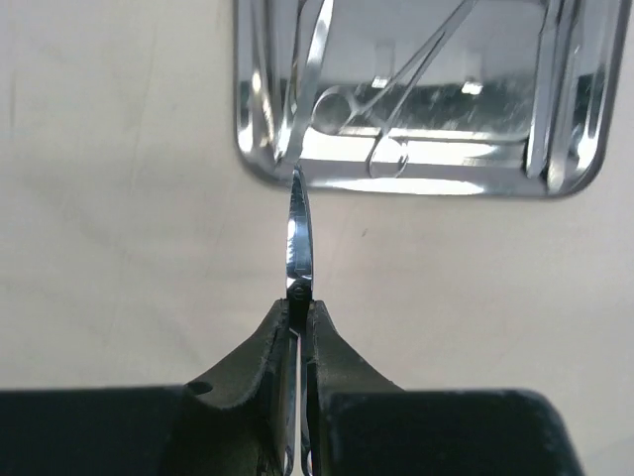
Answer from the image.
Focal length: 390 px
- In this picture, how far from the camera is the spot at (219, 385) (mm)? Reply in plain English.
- The camera is separated from the spot at (219, 385) by 73 mm.
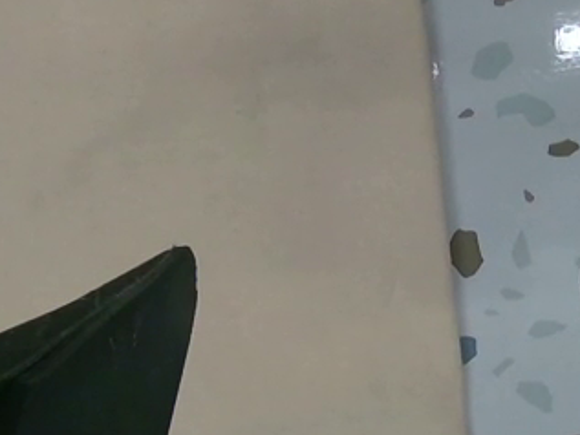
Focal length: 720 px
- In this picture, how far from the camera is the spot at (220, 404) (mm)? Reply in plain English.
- The camera is separated from the spot at (220, 404) by 319 mm.
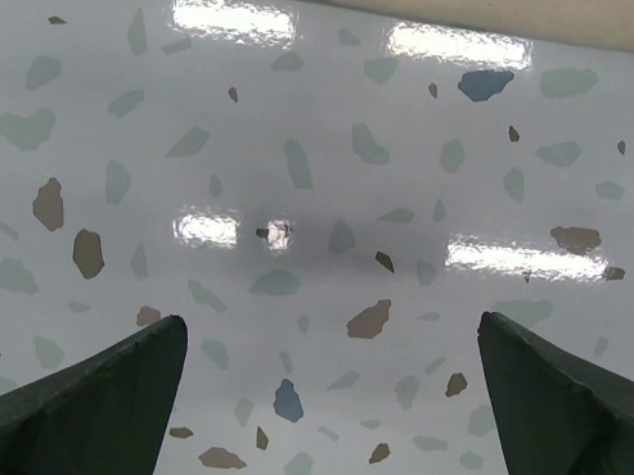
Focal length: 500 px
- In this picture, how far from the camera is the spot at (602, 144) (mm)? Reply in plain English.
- The camera is separated from the spot at (602, 144) by 179 mm.
